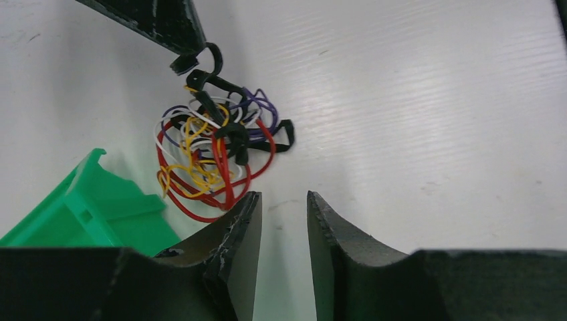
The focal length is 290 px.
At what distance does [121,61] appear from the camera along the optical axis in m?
0.25

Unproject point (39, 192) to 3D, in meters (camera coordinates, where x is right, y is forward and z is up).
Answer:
(-0.220, 0.255, -0.026)

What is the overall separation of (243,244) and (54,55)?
0.29 m

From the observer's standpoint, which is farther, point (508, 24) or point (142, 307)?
point (508, 24)

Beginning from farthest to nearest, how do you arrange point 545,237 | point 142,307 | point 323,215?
point 545,237 → point 323,215 → point 142,307

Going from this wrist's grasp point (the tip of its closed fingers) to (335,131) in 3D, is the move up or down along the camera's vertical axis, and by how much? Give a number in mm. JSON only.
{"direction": "up", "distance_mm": 43}

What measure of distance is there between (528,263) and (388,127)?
0.651ft

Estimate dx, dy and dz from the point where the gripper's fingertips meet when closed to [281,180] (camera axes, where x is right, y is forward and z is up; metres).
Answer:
(-0.003, 0.080, 0.005)

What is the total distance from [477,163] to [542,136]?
4.9cm

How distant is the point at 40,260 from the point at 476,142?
24.8 cm

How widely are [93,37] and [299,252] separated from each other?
0.840 feet

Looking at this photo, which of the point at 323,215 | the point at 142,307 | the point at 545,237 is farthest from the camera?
the point at 545,237

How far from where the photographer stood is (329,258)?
69 millimetres

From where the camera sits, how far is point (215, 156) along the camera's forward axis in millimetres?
210

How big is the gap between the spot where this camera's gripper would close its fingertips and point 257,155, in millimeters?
89

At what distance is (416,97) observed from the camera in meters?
0.22

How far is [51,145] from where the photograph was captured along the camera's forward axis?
10.03 inches

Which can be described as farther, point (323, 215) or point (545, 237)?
point (545, 237)

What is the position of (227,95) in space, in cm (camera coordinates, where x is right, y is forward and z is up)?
(-4.8, 23.2, 5.4)

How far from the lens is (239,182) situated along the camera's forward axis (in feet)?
0.76

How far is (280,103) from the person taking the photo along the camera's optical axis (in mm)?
231

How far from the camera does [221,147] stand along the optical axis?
209mm

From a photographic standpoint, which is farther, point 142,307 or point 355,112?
point 355,112

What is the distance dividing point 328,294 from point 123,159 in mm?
234

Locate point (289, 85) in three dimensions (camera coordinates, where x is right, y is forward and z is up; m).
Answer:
(0.002, 0.230, 0.061)

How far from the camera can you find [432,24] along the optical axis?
0.22 m

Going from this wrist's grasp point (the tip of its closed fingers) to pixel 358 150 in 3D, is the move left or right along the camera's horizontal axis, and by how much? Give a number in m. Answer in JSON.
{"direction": "right", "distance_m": 0.056}
